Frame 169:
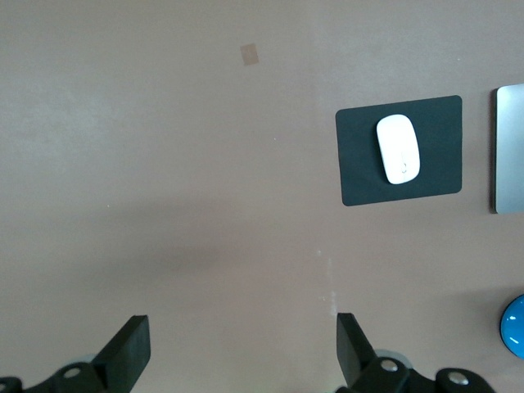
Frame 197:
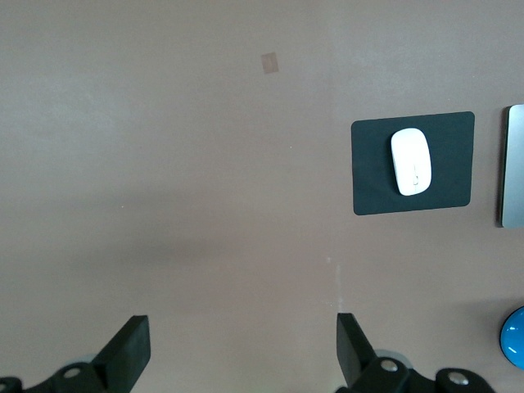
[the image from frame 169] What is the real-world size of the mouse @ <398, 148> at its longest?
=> Around 4.4 inches.
